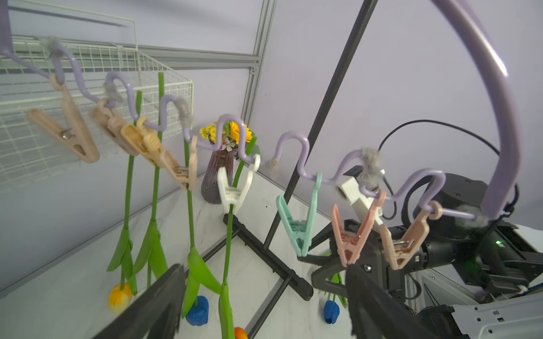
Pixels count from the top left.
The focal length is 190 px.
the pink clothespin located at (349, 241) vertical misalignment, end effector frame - Down 2.8 inches
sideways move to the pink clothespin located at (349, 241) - Right 3.5 inches
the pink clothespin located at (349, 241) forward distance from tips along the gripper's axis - 3.3 inches
